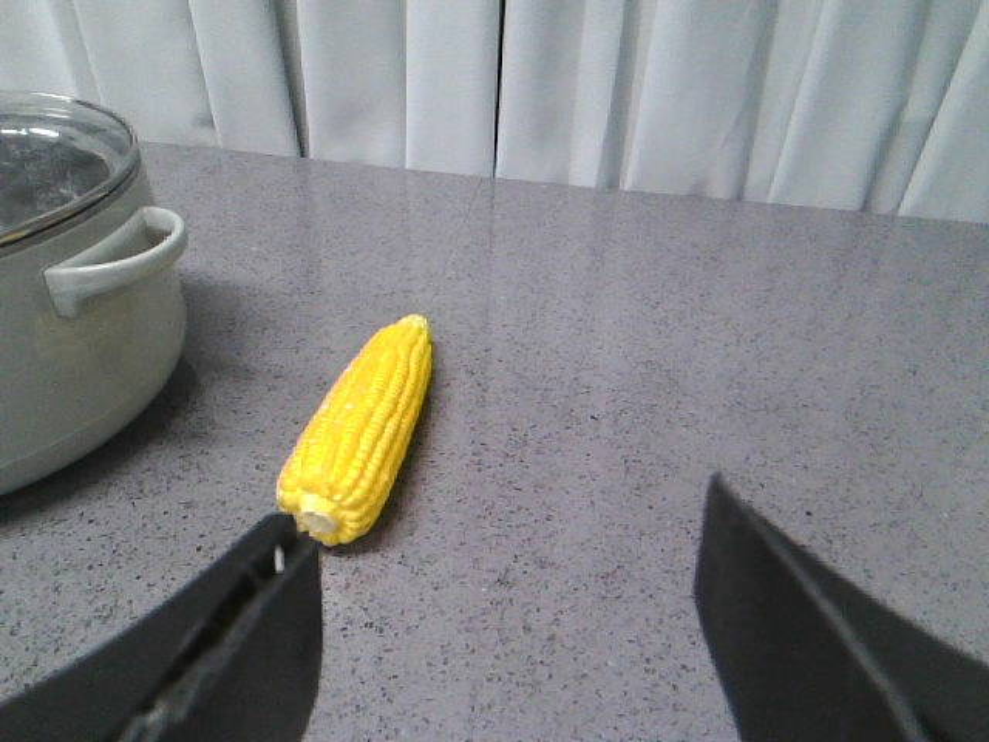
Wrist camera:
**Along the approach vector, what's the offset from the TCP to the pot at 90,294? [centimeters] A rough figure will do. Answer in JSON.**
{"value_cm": 23}

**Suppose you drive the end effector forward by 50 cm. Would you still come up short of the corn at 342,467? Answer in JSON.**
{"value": false}

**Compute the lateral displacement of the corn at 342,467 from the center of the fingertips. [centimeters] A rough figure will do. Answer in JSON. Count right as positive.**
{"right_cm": -7}

